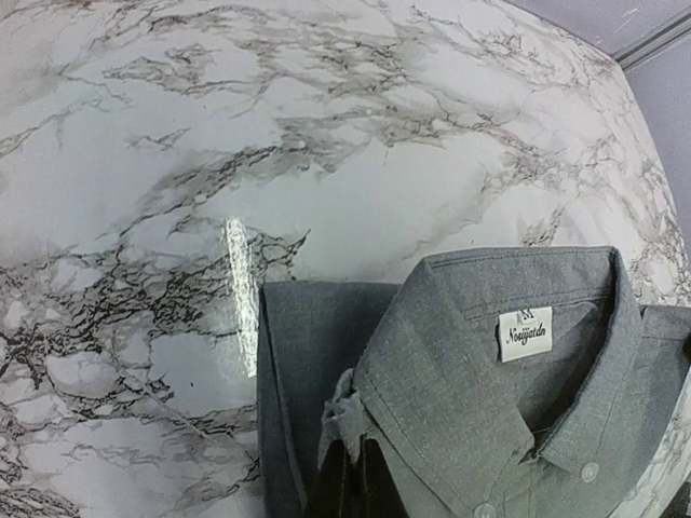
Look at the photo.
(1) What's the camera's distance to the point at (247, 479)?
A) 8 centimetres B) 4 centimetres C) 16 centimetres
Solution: C)
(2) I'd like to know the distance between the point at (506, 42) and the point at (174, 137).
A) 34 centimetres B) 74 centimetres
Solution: A)
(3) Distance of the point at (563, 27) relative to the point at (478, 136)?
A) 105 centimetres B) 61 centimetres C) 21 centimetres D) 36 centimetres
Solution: D)
